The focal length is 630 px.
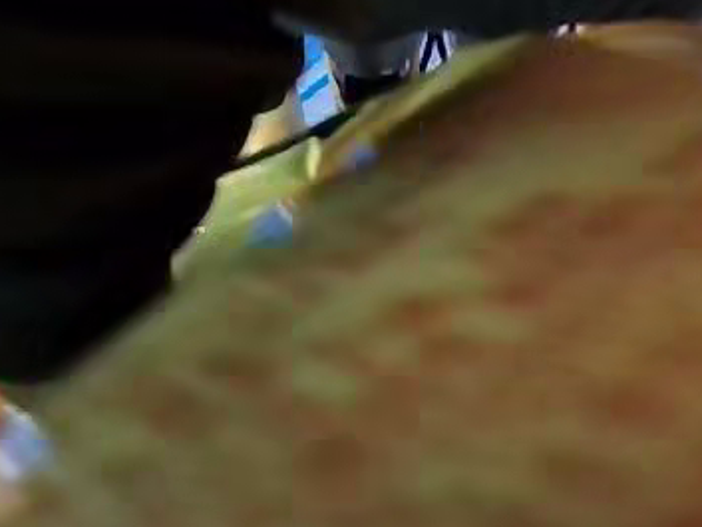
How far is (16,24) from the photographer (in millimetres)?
53

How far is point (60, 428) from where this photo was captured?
0.208 ft

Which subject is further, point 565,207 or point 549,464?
point 565,207

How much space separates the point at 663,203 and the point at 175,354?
5.5 centimetres

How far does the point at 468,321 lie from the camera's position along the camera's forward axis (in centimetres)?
6.3

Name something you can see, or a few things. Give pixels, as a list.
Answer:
- bag (539, 462)

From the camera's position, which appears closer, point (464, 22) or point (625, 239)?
point (625, 239)

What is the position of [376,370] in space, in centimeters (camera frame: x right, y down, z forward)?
(0.3, 1.1, 6.2)

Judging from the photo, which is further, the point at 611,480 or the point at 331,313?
the point at 331,313

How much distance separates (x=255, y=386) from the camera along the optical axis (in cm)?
6.6

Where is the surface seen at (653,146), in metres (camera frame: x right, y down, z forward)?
(0.034, -0.013, 0.072)

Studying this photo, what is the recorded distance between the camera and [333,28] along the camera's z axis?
7.5 cm

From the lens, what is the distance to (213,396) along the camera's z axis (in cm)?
6.7

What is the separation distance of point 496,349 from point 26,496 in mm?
47

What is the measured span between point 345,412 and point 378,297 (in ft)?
0.05

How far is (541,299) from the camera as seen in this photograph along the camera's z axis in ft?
0.20

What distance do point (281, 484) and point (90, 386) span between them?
2.4cm

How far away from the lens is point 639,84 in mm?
79
